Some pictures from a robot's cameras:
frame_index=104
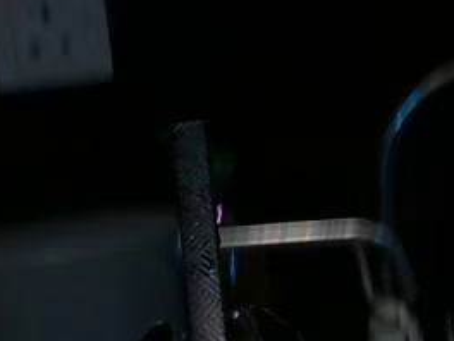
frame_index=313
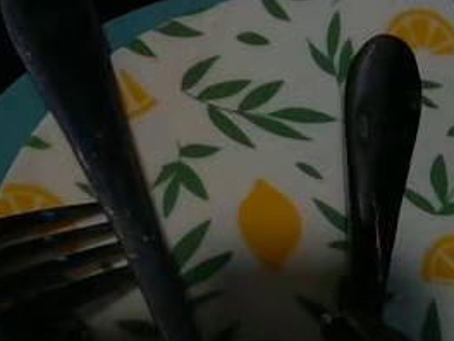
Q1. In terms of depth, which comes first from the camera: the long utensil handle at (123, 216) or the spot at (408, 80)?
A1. Of the long utensil handle at (123, 216) and the spot at (408, 80), the lower depth value goes to the long utensil handle at (123, 216).

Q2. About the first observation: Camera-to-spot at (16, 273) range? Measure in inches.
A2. The distance between the camera and the spot at (16, 273) comes out to 10.9 inches.

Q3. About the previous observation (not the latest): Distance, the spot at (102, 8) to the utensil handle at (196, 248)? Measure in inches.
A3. The spot at (102, 8) and the utensil handle at (196, 248) sit about 14.2 inches from each other.

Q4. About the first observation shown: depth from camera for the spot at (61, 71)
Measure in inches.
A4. The estimated depth of the spot at (61, 71) from the camera is 16.6 inches.

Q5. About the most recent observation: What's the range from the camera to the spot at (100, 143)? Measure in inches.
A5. The camera is separated from the spot at (100, 143) by 5.1 inches.

